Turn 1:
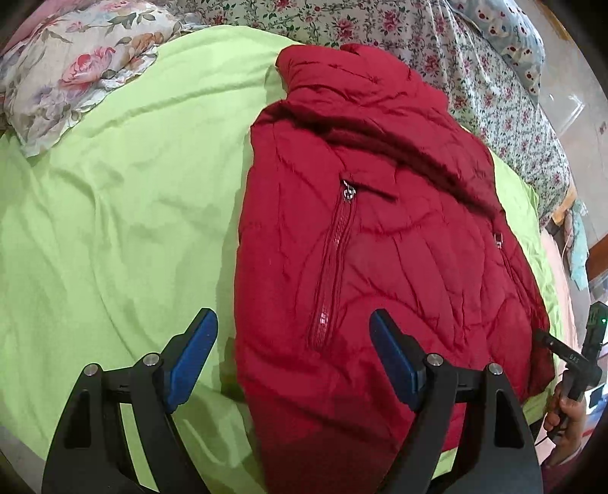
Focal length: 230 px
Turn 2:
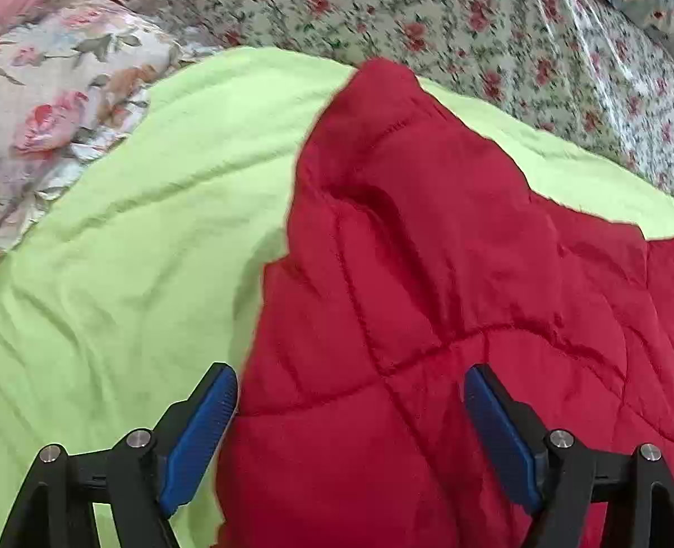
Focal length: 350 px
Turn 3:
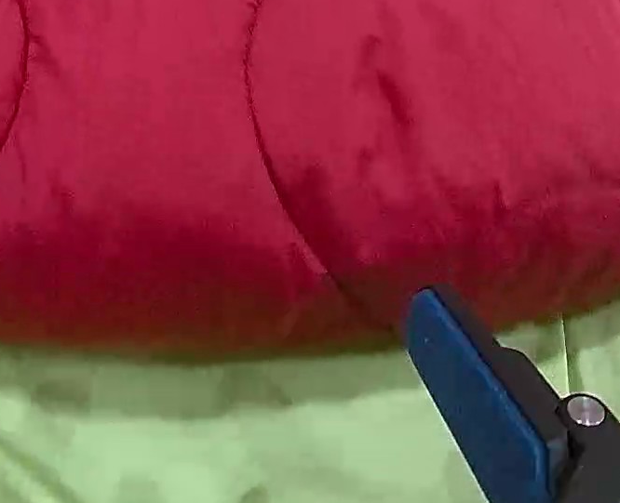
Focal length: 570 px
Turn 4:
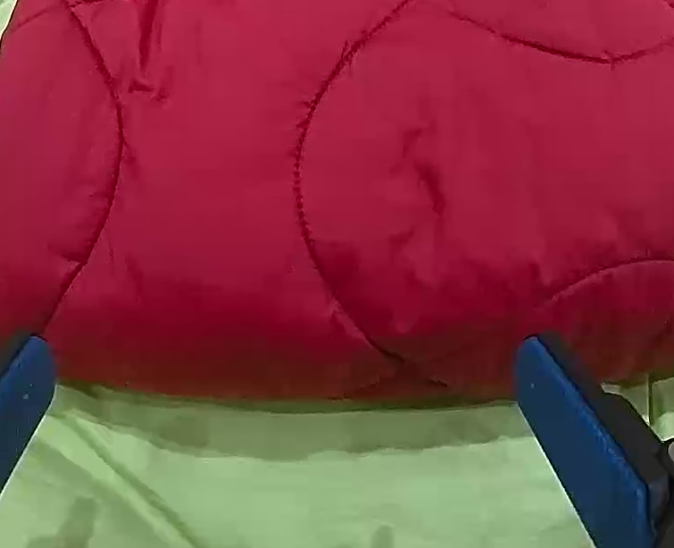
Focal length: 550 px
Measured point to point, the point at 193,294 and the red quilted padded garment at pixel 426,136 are 83 mm apart.
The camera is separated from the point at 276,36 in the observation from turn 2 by 408 mm.
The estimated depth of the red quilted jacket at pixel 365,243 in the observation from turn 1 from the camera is 188 mm.
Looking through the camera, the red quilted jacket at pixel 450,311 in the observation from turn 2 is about 135 mm away.
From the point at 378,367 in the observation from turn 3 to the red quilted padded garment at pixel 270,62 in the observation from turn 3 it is 120 mm.
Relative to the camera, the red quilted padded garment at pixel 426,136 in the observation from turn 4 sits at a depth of 160 mm.
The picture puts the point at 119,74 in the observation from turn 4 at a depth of 170 mm.
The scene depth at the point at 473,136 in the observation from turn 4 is 160 mm.
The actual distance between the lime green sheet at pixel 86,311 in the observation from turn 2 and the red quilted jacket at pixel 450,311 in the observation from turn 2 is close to 234 mm.
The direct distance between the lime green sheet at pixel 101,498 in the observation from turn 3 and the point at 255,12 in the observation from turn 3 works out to 157 mm.
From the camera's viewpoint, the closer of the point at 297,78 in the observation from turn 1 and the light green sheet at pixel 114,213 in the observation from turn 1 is the light green sheet at pixel 114,213 in the observation from turn 1.
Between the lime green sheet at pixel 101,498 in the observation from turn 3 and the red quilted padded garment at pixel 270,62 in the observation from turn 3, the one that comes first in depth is the red quilted padded garment.
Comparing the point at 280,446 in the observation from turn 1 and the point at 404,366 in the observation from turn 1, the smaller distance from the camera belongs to the point at 404,366 in the observation from turn 1.
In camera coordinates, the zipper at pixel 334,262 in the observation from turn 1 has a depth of 172 mm.
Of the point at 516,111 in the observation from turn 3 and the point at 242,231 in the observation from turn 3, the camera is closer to the point at 242,231 in the observation from turn 3.
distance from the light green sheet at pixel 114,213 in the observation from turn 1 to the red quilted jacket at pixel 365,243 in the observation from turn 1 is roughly 215 mm
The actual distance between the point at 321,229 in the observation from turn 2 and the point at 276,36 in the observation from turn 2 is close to 415 mm.
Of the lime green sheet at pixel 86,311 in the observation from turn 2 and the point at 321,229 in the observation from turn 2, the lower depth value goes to the point at 321,229 in the observation from turn 2.
